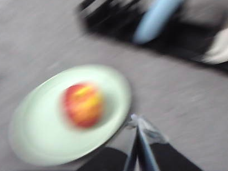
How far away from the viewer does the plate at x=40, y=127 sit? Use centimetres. around 45.9 cm
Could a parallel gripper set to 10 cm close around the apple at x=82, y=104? yes
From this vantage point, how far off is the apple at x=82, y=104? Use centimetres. around 39.9 cm
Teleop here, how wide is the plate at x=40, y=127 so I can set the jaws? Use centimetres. around 23.9 cm
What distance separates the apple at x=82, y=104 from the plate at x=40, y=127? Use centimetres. around 11.9 cm
